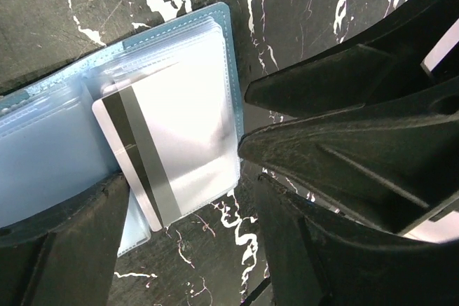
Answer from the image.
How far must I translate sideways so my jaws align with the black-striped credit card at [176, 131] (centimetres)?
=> left by 0.6 centimeters
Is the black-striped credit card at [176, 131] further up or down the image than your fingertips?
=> up
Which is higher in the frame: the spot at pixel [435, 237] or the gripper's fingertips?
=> the gripper's fingertips
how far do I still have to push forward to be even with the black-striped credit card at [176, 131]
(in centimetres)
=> 1.4 centimeters
